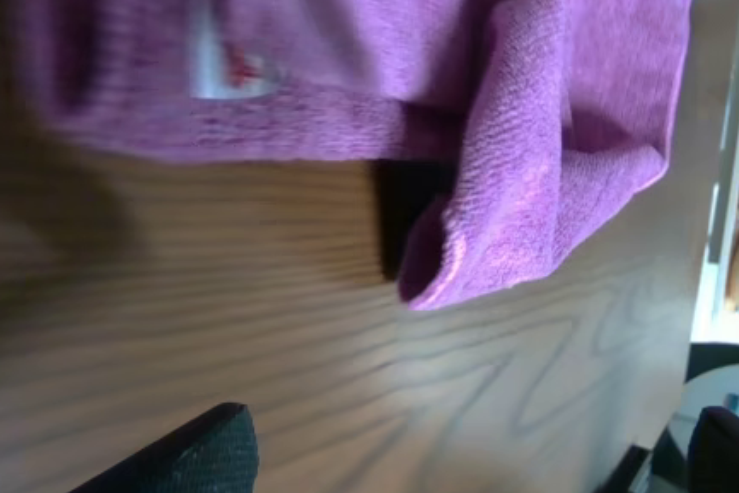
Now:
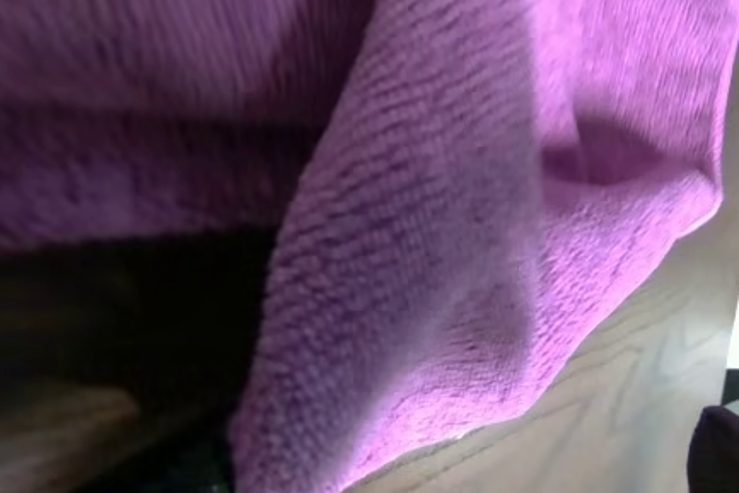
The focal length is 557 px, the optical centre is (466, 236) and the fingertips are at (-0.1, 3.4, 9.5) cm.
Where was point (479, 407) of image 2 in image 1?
[525, 260]
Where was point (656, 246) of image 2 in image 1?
[623, 189]
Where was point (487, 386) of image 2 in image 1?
[531, 244]
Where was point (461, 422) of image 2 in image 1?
[514, 271]
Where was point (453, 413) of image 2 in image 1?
[511, 264]
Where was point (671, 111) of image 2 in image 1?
[637, 104]
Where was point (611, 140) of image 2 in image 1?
[594, 123]
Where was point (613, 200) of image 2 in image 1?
[593, 158]
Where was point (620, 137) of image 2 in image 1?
[600, 121]
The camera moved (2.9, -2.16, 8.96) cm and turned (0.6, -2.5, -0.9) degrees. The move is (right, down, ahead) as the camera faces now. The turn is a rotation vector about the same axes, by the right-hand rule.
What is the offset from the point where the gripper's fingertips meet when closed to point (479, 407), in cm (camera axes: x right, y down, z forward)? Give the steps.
In image 1: (525, 260)
Lens distortion: small
With the camera's turn undone = (525, 260) rotated by (-0.6, 2.5, 0.9) degrees = (549, 267)
Disparity in y = 267 − 407 = -140 px
Pixels from centre = 267 − 236 = 31 px
Depth = (focal length × move down − pixels from centre × move ahead) ÷ disparity = (557 × (-2.16) − 31 × 8.96) ÷ (-140) = (-1203.12 − 277.76) ÷ (-140) = -1480.88 ÷ (-140) = 10.6 cm
Right of the camera = (x − centre x) × depth ÷ focal length = (479 − 466) × 10.6 ÷ 557 = 0.2 cm
Down from the camera = (y − centre y) × depth ÷ focal length = (407 − 236) × 10.6 ÷ 557 = 3.3 cm
From the fingertips = (right, down, depth) − fingertips = (0.2, 3.3, 10.6) − (-0.1, 3.4, 9.5) = (0.3, -0.1, 1.1) cm
Between the fingers? maybe
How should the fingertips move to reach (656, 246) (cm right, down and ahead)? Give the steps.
In image 1: (623, 189)
Lens distortion: small
With the camera's turn undone = (623, 189) rotated by (-0.6, 2.5, 0.9) degrees = (650, 197)
Disparity in y = 197 − 246 = -49 px
Pixels from centre = 197 − 236 = -39 px
Depth = (focal length × move down − pixels from centre × move ahead) ÷ disparity = (557 × (-2.16) − (-39) × 8.96) ÷ (-49) = (-1203.12 − (-349.44)) ÷ (-49) = -853.68 ÷ (-49) = 17.4 cm
Right of the camera = (x − centre x) × depth ÷ focal length = (656 − 466) × 17.4 ÷ 557 = 5.9 cm
Down from the camera = (y − centre y) × depth ÷ focal length = (246 − 236) × 17.4 ÷ 557 = 0.3 cm
From the fingertips = (right, down, depth) − fingertips = (5.9, 0.3, 17.4) − (-0.1, 3.4, 9.5) = (6.0, -3.1, 7.9) cm
Between the fingers? no
